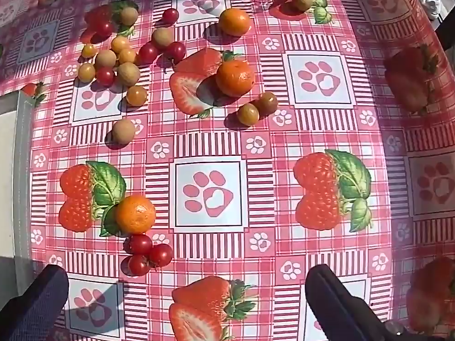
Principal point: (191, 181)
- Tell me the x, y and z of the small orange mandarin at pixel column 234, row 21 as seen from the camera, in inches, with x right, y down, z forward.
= [2.1, -7.1, 10.6]
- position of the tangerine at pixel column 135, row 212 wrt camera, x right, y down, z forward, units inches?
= [-1.8, 0.9, 10.0]
